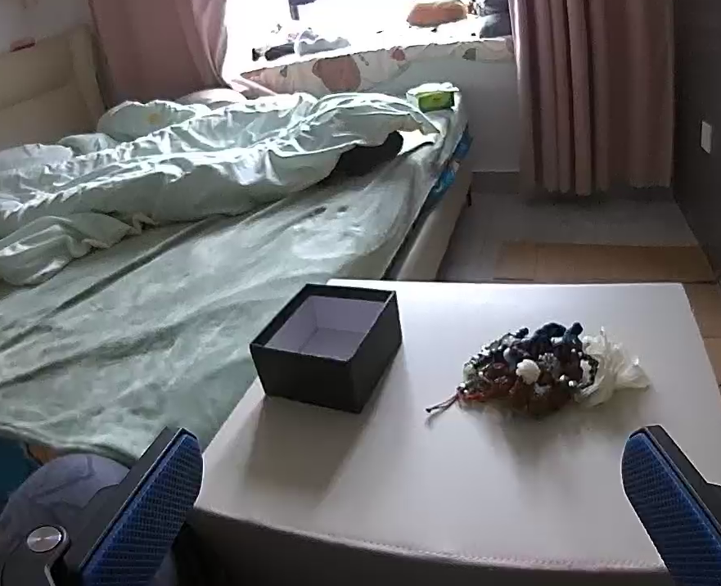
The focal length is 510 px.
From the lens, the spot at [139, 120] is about 156.7 cm away.
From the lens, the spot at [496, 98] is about 178.9 cm away.
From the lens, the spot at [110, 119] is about 161.1 cm away.
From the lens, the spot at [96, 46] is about 222.4 cm away.
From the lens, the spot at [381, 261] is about 86.0 cm away.
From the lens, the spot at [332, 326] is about 53.9 cm away.
